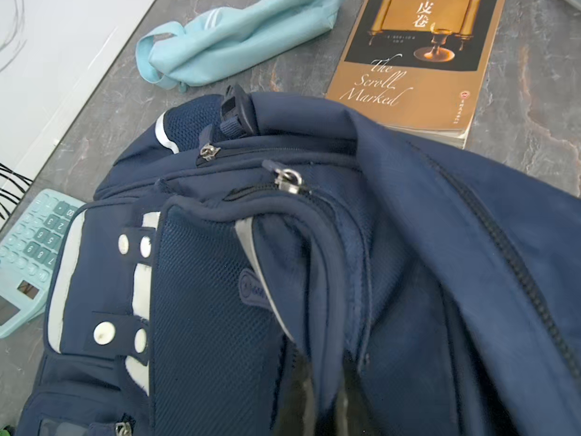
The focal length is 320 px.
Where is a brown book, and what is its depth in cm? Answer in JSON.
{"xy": [415, 57], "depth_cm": 31.6}
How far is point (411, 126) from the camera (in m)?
0.285
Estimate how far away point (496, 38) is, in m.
0.316
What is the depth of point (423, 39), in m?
0.321
